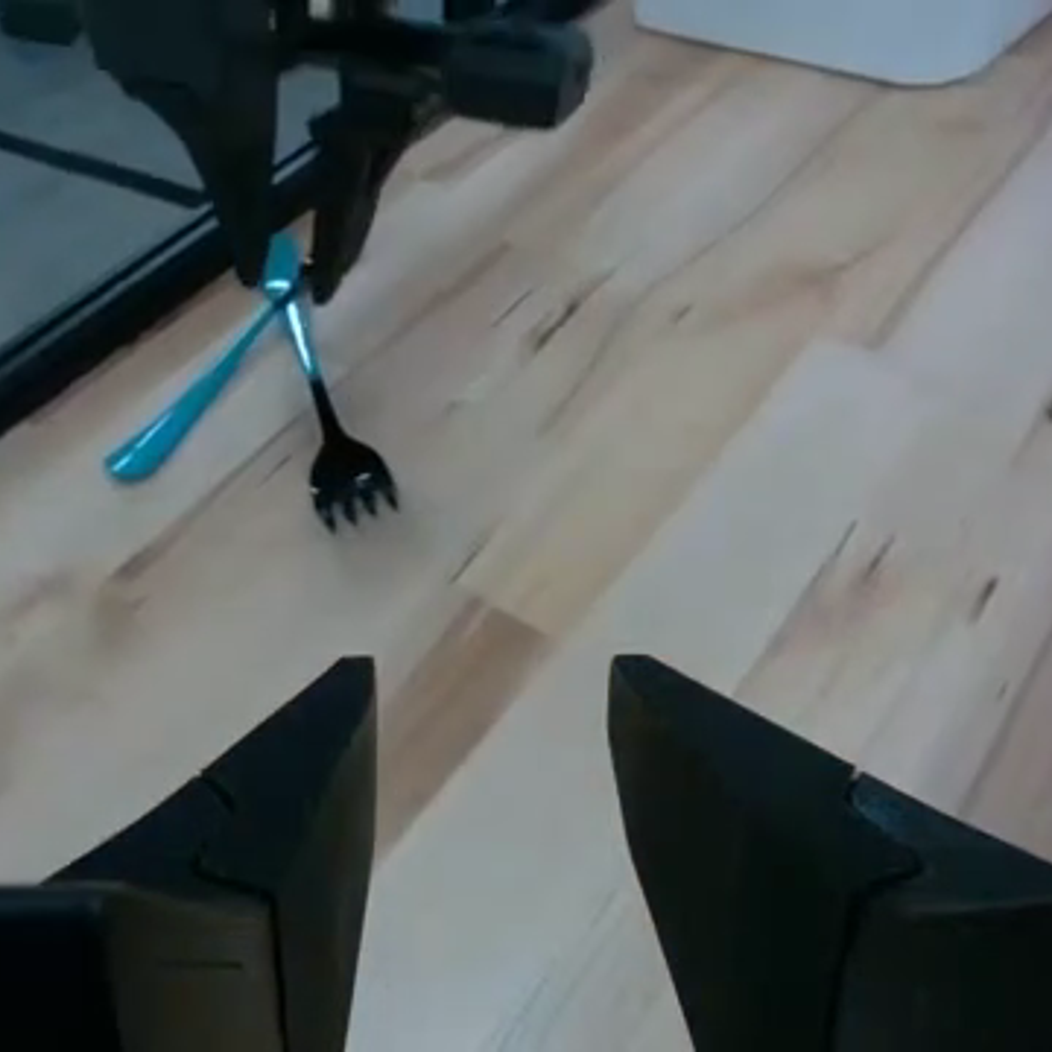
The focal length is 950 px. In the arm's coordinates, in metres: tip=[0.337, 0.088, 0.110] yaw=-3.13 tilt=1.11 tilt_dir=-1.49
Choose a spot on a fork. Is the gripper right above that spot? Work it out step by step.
Fork: pixel (349, 480)
Going straight down, the gripper lands at: (539, 1021)
Gap right in the image ≈ -0.045 m
Gap up in the image ≈ 0.161 m
Image right, in the arm's axes = (cos(yaw), sin(yaw)) = (cos(-3.13), sin(-3.13)) = (-1.000, -0.012)
Image up, in the arm's axes = (-sin(yaw), cos(yaw)) = (0.012, -1.000)
Move = gap right × image right + gap up × image up = -0.045 × (-1.000, -0.012) + 0.161 × (0.012, -1.000) = (0.047, -0.160) m
Goal = tip + move = (0.337, 0.088) + (0.047, -0.160) = (0.384, -0.072) m
Length of the move = √(0.047² + (-0.160)²) = 0.167 m
Lined up (within 0.02 m)? 0.167 ≥ 0.02, so no
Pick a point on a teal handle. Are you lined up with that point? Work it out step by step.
Teal handle: pixel (147, 451)
Going straight down, the gripper lands at: (539, 1021)
Gap right in the image ≈ -0.120 m
Gap up in the image ≈ 0.191 m
Image right, in the arm's axes = (cos(yaw), sin(yaw)) = (cos(-3.13), sin(-3.13)) = (-1.000, -0.012)
Image up, in the arm's axes = (-sin(yaw), cos(yaw)) = (0.012, -1.000)
Move = gap right × image right + gap up × image up = -0.120 × (-1.000, -0.012) + 0.191 × (0.012, -1.000) = (0.122, -0.190) m
Goal = tip + move = (0.337, 0.088) + (0.122, -0.190) = (0.459, -0.102) m
Length of the move = √(0.122² + (-0.190)²) = 0.226 m
Lined up (within 0.02 m)? 0.226 ≥ 0.02, so no
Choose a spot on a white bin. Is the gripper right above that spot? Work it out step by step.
White bin: pixel (907, 42)
Going straight down, the gripper lands at: (539, 1021)
Gap right in the image ≈ 0.193 m
Gap up in the image ≈ 0.362 m
Image right, in the arm's axes = (cos(yaw), sin(yaw)) = (cos(-3.13), sin(-3.13)) = (-1.000, -0.012)
Image up, in the arm's axes = (-sin(yaw), cos(yaw)) = (0.012, -1.000)
Move = gap right × image right + gap up × image up = 0.193 × (-1.000, -0.012) + 0.362 × (0.012, -1.000) = (-0.189, -0.364) m
Goal = tip + move = (0.337, 0.088) + (-0.189, -0.364) = (0.148, -0.276) m
Length of the move = √((-0.189)² + (-0.364)²) = 0.410 m
Lined up (within 0.02 m)? 0.410 ≥ 0.02, so no
